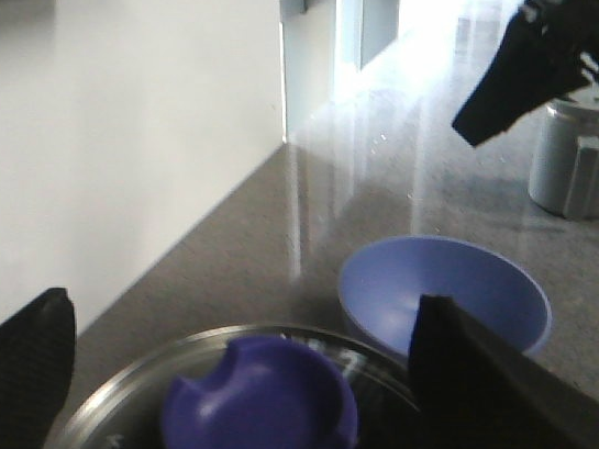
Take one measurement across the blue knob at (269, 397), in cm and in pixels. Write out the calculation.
Physical span ≈ 6.1 cm
Endpoints: (166, 397), (354, 397)
Span in pixels = 354 - 166 = 188 px
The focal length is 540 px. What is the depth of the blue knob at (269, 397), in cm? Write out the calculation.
Distance from the camera = focal length * physical span / span in pixels = 540 * 6.1 / 188 = 17.5 cm
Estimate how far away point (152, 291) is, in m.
0.523
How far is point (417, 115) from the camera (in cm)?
90.4
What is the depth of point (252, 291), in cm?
51.6
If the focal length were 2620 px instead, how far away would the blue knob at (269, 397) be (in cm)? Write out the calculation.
Distance from the camera = focal length * physical span / span in pixels = 2620 * 6.1 / 188 = 85.0 cm
